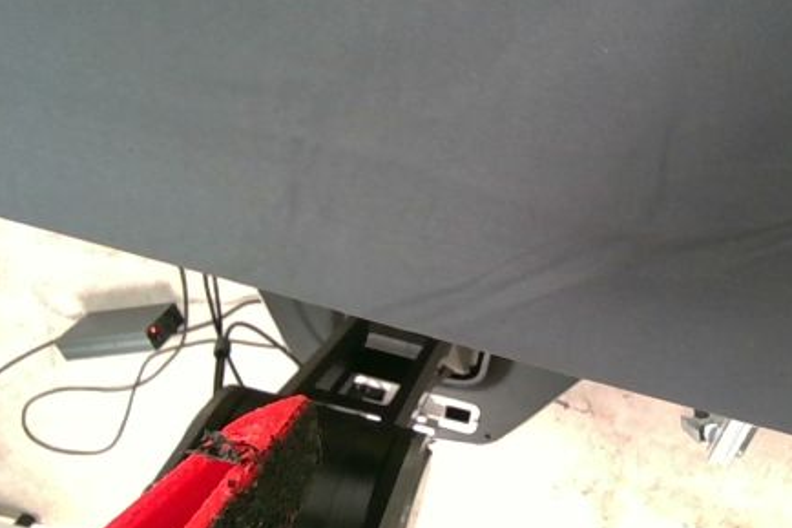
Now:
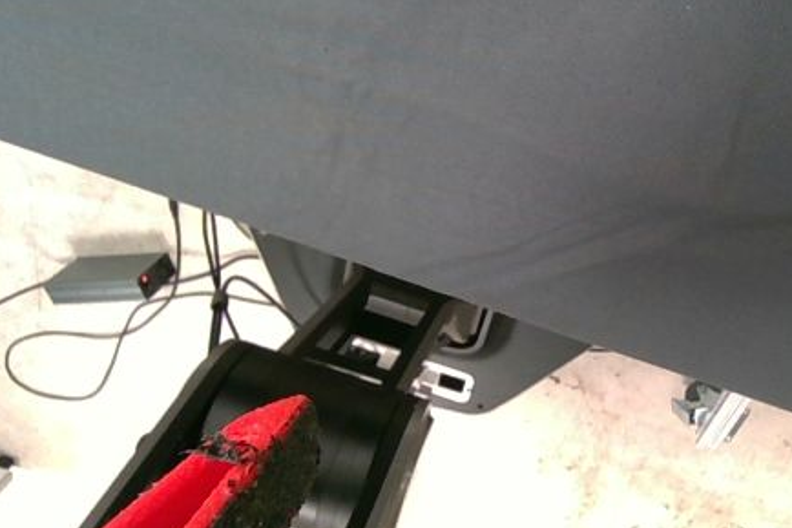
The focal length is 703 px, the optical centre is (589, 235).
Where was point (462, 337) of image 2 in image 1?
[463, 368]
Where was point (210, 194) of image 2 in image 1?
[180, 251]
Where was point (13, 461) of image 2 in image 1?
[34, 519]
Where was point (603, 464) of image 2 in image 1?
[618, 487]
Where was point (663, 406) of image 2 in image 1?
[673, 425]
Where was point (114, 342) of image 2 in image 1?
[127, 394]
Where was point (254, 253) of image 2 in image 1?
[256, 298]
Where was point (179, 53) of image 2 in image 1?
[141, 123]
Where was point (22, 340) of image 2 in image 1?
[38, 398]
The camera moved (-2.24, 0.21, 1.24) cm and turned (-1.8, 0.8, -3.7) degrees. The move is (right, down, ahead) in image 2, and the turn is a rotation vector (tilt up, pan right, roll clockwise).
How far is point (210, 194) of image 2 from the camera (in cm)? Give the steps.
Same point in image 1: (180, 251)
Lens distortion: small
With the camera's turn undone = (180, 251) rotated by (1.8, -0.8, 3.7) degrees = (167, 202)
Shift in x = 167 - 210 = -43 px
Pixels from centre = 167 - 589 = -422 px
Depth = (focal length * move right - pixels from centre * move ahead) / shift = (703 * (-2.24) - (-422) * 1.24) / (-43) = (-1574.72 - (-523.28)) / (-43) = -1051.44 / (-43) = 24.5 cm
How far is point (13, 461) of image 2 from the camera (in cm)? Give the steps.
Same point in image 1: (34, 519)
Lens distortion: too large to triangulate
Depth by eye ~ 155.4 cm
